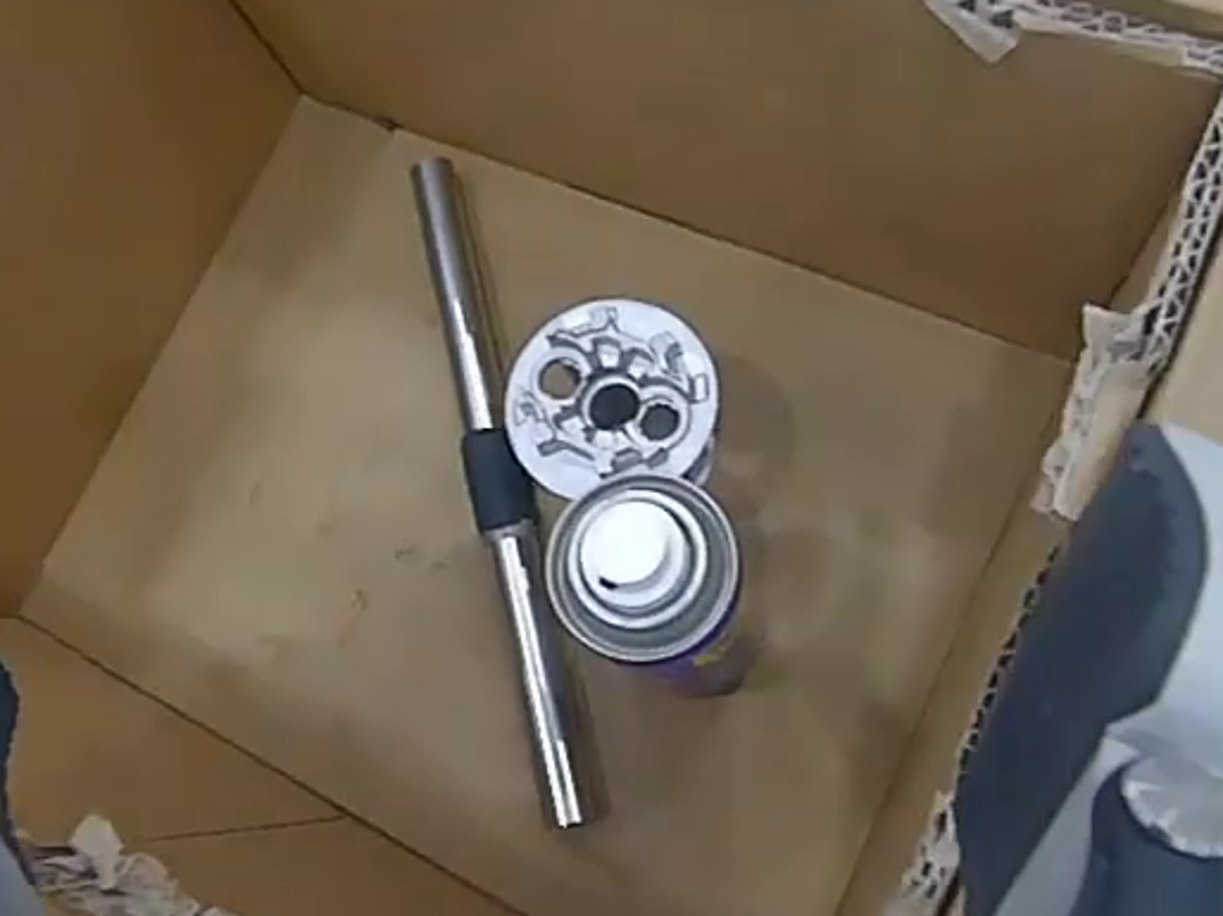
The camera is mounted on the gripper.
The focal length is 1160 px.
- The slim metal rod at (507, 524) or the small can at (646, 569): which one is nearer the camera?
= small can
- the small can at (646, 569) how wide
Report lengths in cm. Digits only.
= 4.1
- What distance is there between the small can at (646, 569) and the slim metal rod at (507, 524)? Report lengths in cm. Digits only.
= 11.6
